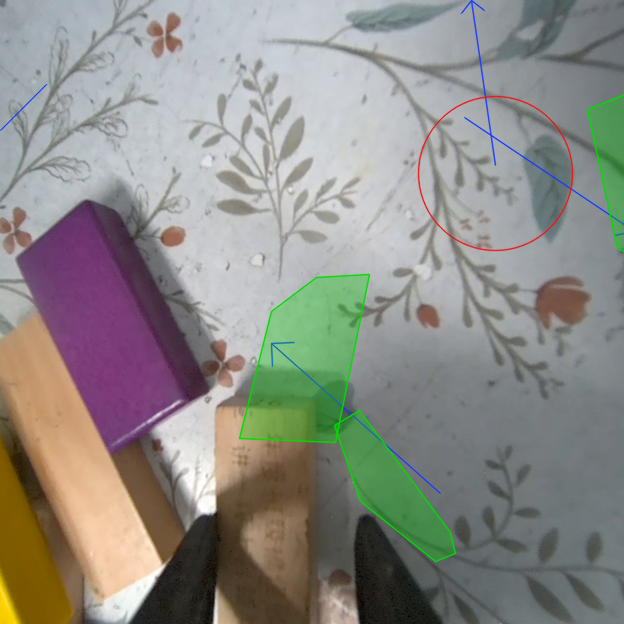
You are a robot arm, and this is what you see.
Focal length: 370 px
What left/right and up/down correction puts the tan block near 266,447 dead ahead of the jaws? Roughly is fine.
About 6 mm left and 25 mm up.
